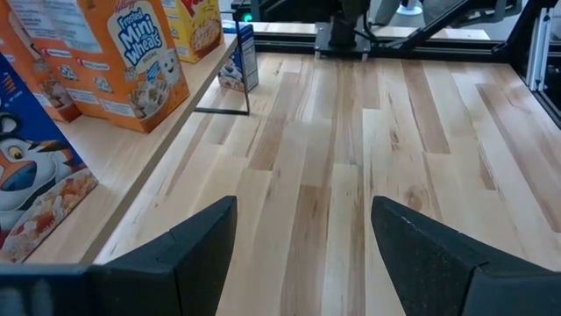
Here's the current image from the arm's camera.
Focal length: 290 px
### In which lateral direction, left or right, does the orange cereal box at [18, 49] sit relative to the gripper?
left

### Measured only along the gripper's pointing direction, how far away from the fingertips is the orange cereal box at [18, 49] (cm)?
14.9

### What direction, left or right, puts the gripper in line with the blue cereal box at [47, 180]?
left

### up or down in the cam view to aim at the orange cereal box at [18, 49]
up

